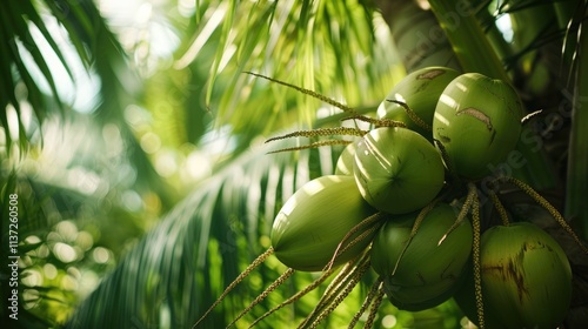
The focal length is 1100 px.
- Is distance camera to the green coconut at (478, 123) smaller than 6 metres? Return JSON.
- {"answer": true}
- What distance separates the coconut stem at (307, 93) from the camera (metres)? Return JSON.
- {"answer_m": 2.336}
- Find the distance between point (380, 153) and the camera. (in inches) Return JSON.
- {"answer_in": 89.6}
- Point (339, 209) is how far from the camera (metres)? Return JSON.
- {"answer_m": 2.299}
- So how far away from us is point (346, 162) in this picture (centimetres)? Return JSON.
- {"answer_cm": 248.6}
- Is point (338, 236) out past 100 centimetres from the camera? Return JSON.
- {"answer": true}
